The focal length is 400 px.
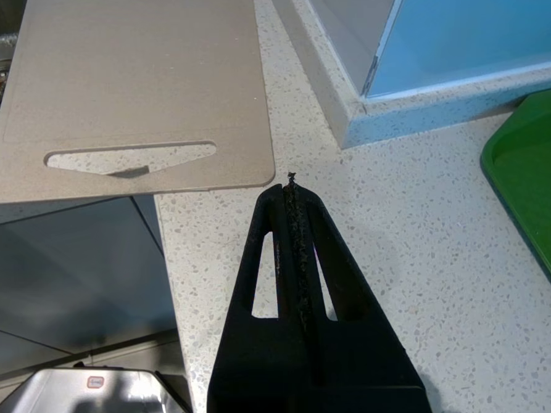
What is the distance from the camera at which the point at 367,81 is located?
1.045ft

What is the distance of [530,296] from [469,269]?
0.048 m

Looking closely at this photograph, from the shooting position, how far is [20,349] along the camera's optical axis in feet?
2.694

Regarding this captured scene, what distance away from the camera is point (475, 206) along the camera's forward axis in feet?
1.154

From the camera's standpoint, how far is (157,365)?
1098mm

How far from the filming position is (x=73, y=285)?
1.888 feet

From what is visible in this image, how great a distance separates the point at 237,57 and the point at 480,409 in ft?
1.204

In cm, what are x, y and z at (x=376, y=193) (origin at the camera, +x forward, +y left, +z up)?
(35.0, -8.6, 1.1)

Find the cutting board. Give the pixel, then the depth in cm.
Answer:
(131, 81), 38.4 cm

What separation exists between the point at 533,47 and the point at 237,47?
26.7 centimetres

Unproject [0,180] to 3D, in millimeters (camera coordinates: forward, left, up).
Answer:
(326, 240, 23)

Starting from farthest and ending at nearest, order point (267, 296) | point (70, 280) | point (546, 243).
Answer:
point (70, 280)
point (546, 243)
point (267, 296)

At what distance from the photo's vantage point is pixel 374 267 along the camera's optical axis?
1.039ft

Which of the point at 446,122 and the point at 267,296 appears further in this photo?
the point at 446,122

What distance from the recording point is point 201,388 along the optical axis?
25.8cm

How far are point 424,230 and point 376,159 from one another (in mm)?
76

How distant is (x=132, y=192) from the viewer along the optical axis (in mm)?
332
